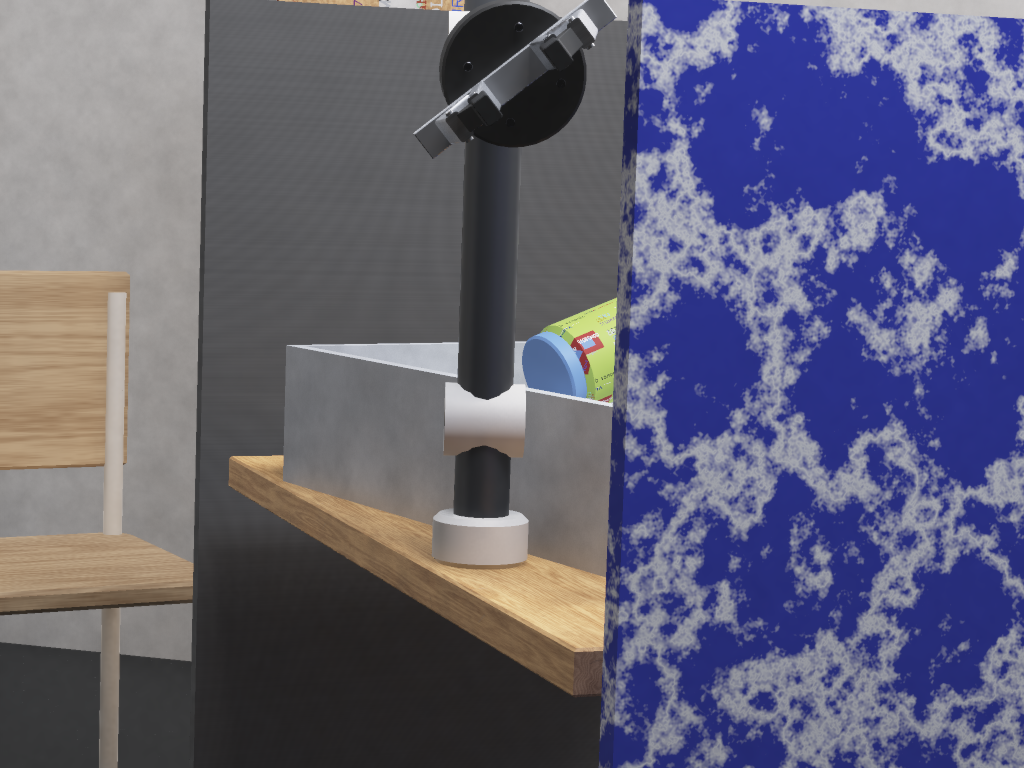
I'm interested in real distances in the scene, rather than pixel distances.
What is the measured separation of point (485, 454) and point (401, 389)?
0.24 meters

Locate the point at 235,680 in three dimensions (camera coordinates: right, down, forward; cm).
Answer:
(-27.4, 29.4, 230.4)

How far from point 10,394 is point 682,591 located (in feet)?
7.27

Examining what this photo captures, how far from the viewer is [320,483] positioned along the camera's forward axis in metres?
1.98

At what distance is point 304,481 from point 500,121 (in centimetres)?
82.3

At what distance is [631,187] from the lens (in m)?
1.28

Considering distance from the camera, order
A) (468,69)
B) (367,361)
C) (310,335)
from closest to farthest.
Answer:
(468,69) < (367,361) < (310,335)

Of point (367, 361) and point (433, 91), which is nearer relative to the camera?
point (367, 361)

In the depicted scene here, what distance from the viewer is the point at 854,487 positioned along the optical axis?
1.34 m

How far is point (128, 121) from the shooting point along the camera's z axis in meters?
4.65

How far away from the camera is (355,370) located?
1927 mm

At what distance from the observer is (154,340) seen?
15.333ft

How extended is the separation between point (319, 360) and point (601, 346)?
0.789 ft

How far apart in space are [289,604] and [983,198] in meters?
1.14

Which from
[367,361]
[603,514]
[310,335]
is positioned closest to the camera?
[603,514]

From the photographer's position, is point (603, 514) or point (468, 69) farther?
point (603, 514)

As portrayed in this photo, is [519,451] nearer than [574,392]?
Yes

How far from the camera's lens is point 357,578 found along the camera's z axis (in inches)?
92.04

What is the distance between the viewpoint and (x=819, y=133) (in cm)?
130.8

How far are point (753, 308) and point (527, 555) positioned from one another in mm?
419

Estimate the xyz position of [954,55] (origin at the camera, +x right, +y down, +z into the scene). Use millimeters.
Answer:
(254, -188, 1333)

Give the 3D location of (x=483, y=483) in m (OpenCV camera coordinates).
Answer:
(-0.020, 0.070, 1.643)

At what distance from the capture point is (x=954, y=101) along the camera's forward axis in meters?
1.34
